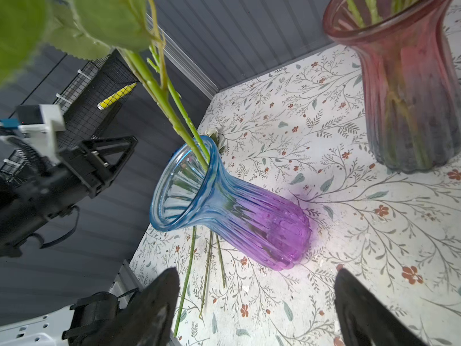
| the red vase horizontal offset from tool tip | right by 170 mm |
| forward distance from the fingertips along the approach axis to the red vase | 136 mm |
| required vertical TCP shift to the red vase, wrist frame | up by 34 mm |
